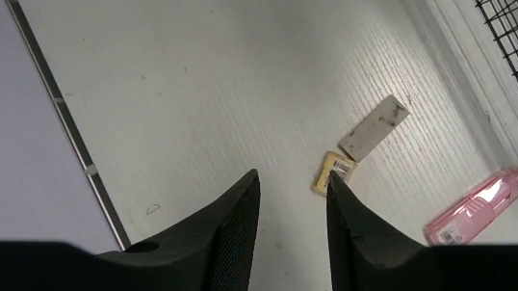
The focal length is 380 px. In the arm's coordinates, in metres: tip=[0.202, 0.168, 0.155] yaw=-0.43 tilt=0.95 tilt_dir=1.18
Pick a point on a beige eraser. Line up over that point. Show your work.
Beige eraser: at (334, 162)
Where the gripper would land: (308, 168)
Error right in the picture ≈ 0.019 m
Error up in the picture ≈ 0.006 m
Picture right, in the arm's axes = (cos(yaw), sin(yaw)) = (cos(-0.43), sin(-0.43)) = (0.909, -0.417)
Picture up, in the arm's axes = (-sin(yaw), cos(yaw)) = (0.417, 0.909)
Move = error right * picture right + error up * picture up = 0.019 * (0.909, -0.417) + 0.006 * (0.417, 0.909) = (0.020, -0.002) m
New position = tip + move = (0.202, 0.168) + (0.020, -0.002) = (0.222, 0.166) m
Distance to move = sqrt(0.020^2 + (-0.002)^2) = 0.02010 m
Lined up before moving (within 0.02 m)? 0.02010 >= 0.02, so no
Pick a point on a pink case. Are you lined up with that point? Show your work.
Pink case: at (478, 208)
Where the gripper would land: (308, 168)
Error right in the picture ≈ 0.124 m
Error up in the picture ≈ -0.027 m
Picture right, in the arm's axes = (cos(yaw), sin(yaw)) = (cos(-0.43), sin(-0.43)) = (0.909, -0.417)
Picture up, in the arm's axes = (-sin(yaw), cos(yaw)) = (0.417, 0.909)
Move = error right * picture right + error up * picture up = 0.124 * (0.909, -0.417) + (-0.027) * (0.417, 0.909) = (0.101, -0.076) m
New position = tip + move = (0.202, 0.168) + (0.101, -0.076) = (0.303, 0.092) m
Distance to move = sqrt(0.101^2 + (-0.076)^2) = 0.126 m
Lined up (within 0.02 m)? 0.126 >= 0.02, so no
